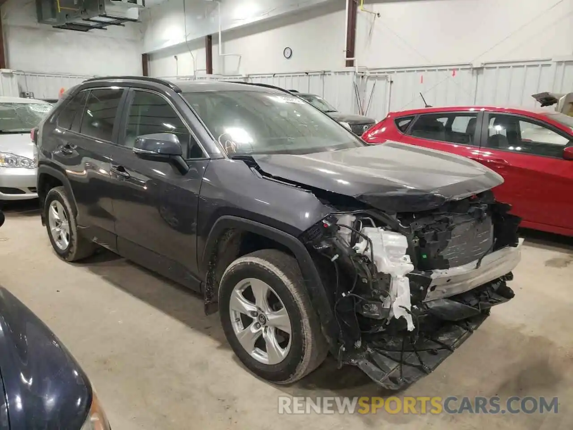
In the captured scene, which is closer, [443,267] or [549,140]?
[443,267]

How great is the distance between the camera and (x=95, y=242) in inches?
151

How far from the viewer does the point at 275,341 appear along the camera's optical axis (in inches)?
96.3

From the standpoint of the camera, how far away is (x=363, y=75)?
34.2 feet

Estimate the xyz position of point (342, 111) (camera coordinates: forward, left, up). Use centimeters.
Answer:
(1082, -138, 254)

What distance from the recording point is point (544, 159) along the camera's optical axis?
190 inches

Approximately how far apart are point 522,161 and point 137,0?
12.2m

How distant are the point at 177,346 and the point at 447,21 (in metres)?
8.95

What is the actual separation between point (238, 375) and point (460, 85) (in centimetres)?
816

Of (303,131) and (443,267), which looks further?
(303,131)

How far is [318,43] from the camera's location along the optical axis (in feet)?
39.0

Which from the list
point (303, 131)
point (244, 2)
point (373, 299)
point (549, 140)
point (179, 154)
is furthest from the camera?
point (244, 2)

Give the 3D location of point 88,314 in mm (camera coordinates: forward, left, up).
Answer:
(3361, 1506, -755)

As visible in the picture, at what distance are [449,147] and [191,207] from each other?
153 inches

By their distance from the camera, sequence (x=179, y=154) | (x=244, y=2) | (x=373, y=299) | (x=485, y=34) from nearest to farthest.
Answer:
1. (x=373, y=299)
2. (x=179, y=154)
3. (x=485, y=34)
4. (x=244, y=2)

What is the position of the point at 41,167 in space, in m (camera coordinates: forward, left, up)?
(4.17, 2.31, 0.45)

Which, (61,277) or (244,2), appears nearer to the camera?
(61,277)

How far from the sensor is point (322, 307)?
7.02ft

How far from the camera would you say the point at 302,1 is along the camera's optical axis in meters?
11.7

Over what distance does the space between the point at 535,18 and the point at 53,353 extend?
30.8 ft

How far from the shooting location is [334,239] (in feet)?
6.87

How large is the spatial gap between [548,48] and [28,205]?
9226mm

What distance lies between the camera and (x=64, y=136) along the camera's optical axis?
391cm
